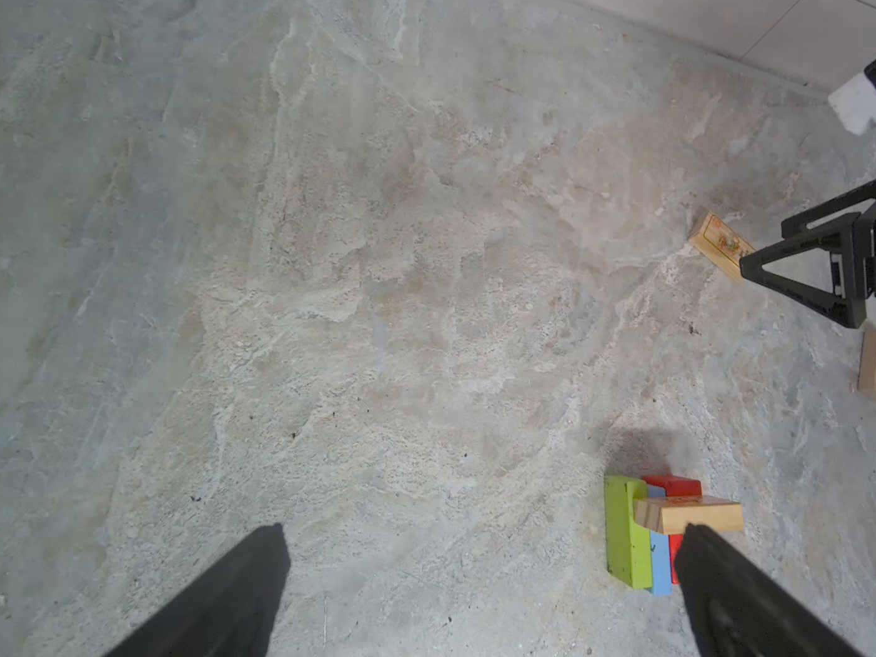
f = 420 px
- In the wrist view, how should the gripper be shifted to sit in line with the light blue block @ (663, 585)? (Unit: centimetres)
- 12.1 centimeters to the right, then 18.7 centimeters down.
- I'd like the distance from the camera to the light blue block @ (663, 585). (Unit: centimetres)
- 27.3 centimeters.
